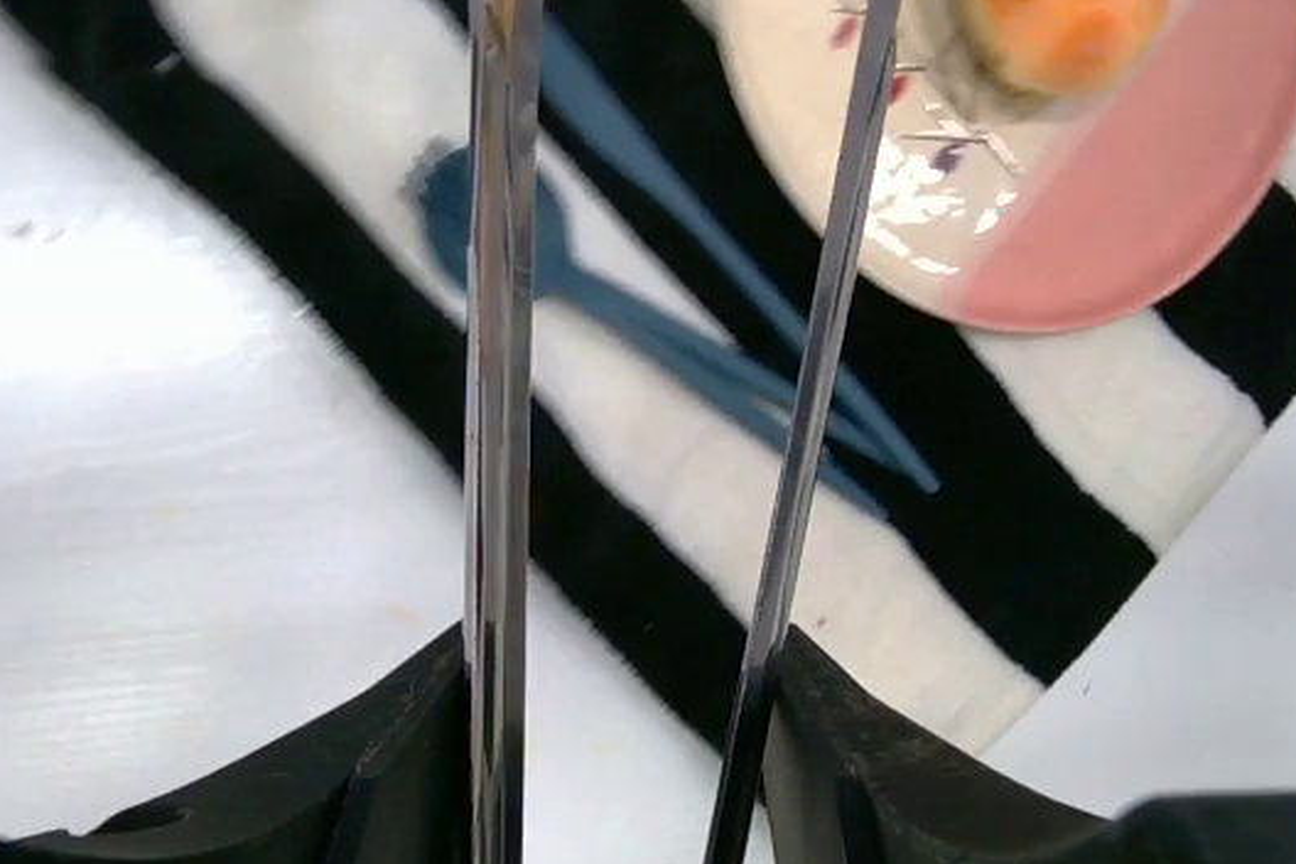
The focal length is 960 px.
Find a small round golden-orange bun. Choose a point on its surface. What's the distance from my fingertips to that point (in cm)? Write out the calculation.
Where the fingertips would meet: at (629, 641), depth ≈ 14.9 cm
Small round golden-orange bun: at (1061, 8), depth ≈ 26.1 cm
Ahead = object depth − fingertip depth = 26.1 − 14.9 = 11.2 cm
Right of the fingertips ≈ 11.4 cm
Down from the fingertips ≈ -16.1 cm
Straight-line distance = √(ahead² + right² + down²) = √(11.2² + 11.4² + (-16.1)²) = 22.7 cm
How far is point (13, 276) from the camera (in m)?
0.250
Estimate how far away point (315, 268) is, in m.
0.251
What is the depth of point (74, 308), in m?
0.254
